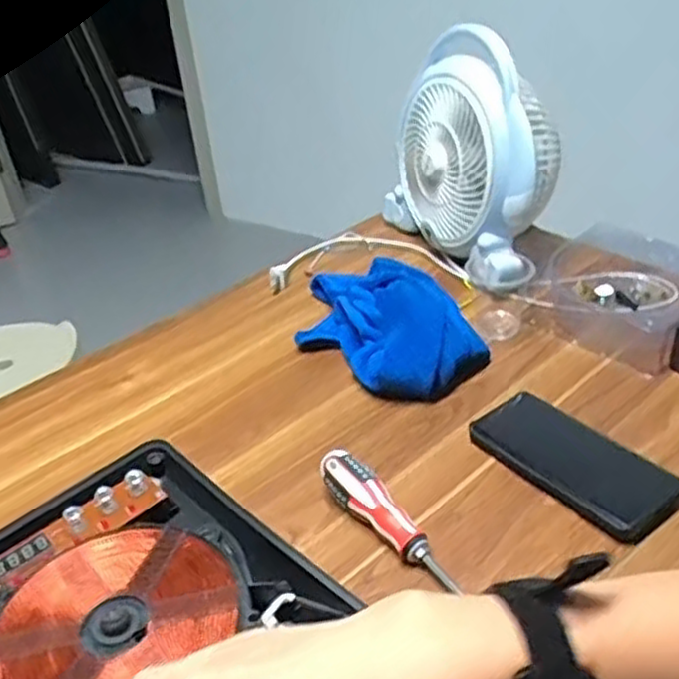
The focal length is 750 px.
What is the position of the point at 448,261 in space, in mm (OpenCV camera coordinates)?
(136, -97, 944)

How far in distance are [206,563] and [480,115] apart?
1.888ft

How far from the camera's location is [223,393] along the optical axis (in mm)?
757

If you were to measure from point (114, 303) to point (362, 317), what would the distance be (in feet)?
6.309

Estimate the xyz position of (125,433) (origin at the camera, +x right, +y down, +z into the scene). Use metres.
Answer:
(-0.203, 0.089, 0.714)

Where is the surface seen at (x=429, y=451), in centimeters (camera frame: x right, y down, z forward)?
(7.8, 9.7, 65.4)

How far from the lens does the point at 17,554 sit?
520 millimetres

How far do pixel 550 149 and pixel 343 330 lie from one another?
32.4 centimetres

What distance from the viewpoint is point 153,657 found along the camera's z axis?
1.451ft

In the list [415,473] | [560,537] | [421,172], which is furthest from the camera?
[421,172]

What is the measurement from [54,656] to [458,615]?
26.4 centimetres

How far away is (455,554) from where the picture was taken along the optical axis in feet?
1.847

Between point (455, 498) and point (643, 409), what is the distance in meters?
0.210

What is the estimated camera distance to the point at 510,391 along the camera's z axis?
0.714 meters

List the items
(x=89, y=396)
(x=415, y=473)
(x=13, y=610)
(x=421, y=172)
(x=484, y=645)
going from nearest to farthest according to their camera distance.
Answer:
(x=484, y=645)
(x=13, y=610)
(x=415, y=473)
(x=89, y=396)
(x=421, y=172)

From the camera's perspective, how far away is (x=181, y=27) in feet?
8.688

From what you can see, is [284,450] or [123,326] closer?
[284,450]

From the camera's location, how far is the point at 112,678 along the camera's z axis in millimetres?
433

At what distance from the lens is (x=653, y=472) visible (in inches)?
23.42

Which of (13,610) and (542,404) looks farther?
(542,404)

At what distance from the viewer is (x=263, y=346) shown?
0.815 m

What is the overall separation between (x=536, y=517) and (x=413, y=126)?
0.538 metres

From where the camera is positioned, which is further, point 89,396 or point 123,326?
point 123,326
